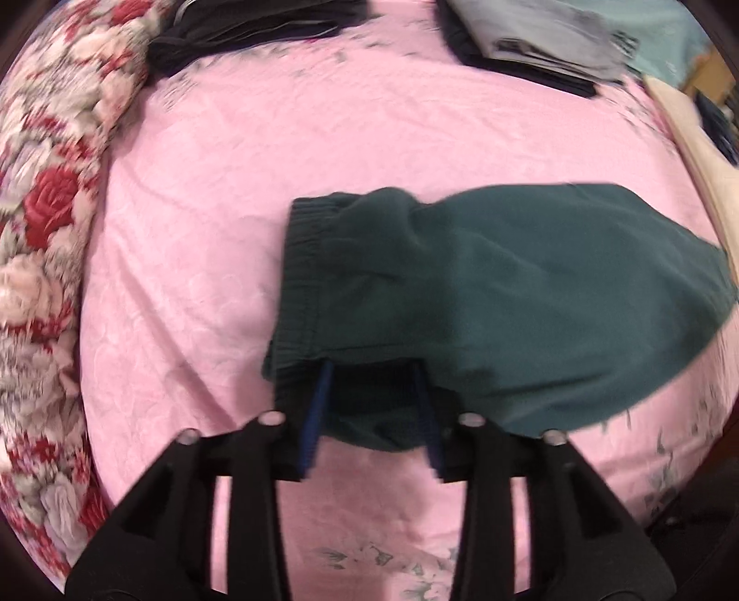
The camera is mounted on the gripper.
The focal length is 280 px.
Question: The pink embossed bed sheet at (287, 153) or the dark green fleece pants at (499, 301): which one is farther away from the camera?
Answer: the pink embossed bed sheet

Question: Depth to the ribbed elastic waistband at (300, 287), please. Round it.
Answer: 12 cm

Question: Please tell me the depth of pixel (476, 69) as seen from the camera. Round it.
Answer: 22 cm

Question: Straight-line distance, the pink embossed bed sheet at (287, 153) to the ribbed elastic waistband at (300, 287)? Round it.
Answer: 12 cm

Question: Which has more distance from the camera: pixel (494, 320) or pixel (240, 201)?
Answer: pixel (240, 201)

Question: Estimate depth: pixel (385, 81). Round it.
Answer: 20 cm

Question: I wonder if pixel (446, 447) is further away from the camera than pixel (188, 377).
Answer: no

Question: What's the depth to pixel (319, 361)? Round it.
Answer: 11 cm

